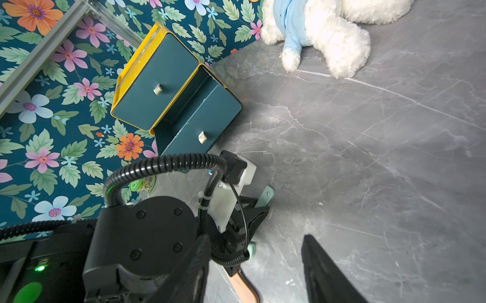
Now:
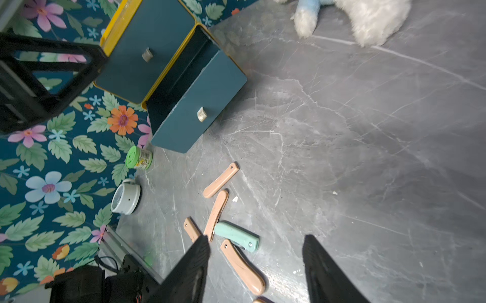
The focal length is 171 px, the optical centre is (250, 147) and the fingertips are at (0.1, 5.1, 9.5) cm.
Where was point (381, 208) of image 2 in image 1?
[360, 215]
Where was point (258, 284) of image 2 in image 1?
[252, 300]
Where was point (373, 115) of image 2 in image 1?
[349, 133]
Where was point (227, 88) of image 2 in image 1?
[224, 115]
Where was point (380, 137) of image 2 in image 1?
[356, 152]
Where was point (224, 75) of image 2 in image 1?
[222, 103]
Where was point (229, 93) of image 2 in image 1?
[227, 119]
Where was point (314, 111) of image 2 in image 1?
[301, 133]
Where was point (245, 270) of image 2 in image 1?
[241, 285]
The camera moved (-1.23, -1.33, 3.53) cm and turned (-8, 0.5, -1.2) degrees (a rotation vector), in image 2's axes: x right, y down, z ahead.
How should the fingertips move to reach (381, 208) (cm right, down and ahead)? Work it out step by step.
Match in image 1: (360, 215)
Lens distortion: small
Corrected for the turn = (360, 215) rotated by (8, -0.5, 1.2) degrees = (352, 190)
Shift in x = 352 - 381 = -29 px
Pixels from centre = 352 - 250 = 102 px
Depth = (focal length * move right - pixels from centre * move ahead) / shift = (171 * (-1.23) - 102 * 3.53) / (-29) = (-210.33 - 360.06) / (-29) = -570.39 / (-29) = 19.7 cm
Right of the camera ~ 15.1 cm
Down from the camera ~ 6.6 cm
From the fingertips = (right, down, depth) - fingertips = (15.1, 6.6, 19.7) - (0.1, 5.1, 9.5) = (15.0, 1.5, 10.2) cm
Between the fingers? no
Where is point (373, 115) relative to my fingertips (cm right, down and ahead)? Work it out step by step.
Match in image 1: (349, 133)
Lens distortion: small
Corrected for the turn = (349, 133) rotated by (8, -0.5, 1.2) degrees = (350, 111)
Shift in x = 350 - 373 = -23 px
Pixels from centre = 350 - 250 = 100 px
Depth = (focal length * move right - pixels from centre * move ahead) / shift = (171 * (-1.23) - 100 * 3.53) / (-23) = (-210.33 - 353) / (-23) = -563.33 / (-23) = 24.5 cm
Right of the camera ~ 17.6 cm
Down from the camera ~ -4.4 cm
From the fingertips = (right, down, depth) - fingertips = (17.6, -4.4, 24.5) - (0.1, 5.1, 9.5) = (17.5, -9.5, 15.0) cm
Between the fingers? no
